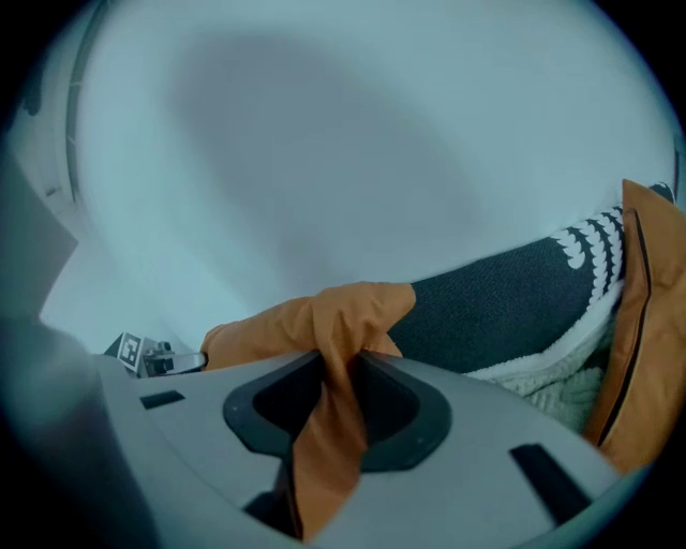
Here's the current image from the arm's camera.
The z-distance from the camera to the point at (436, 148) is 152 millimetres.
Comparing the point at (267, 154) and the point at (308, 127), the smaller distance from the camera belongs to the point at (308, 127).
The range from the camera to the point at (472, 169) is 154 millimetres.
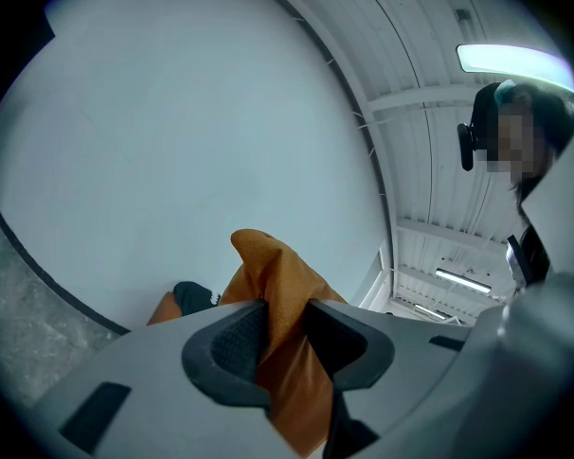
The z-distance from the camera to the point at (348, 111) is 1183 millimetres.
Comparing the point at (412, 282) and the point at (319, 244), the smaller distance from the camera belongs to the point at (319, 244).
The range from the camera to the point at (328, 104) is 1023 millimetres.
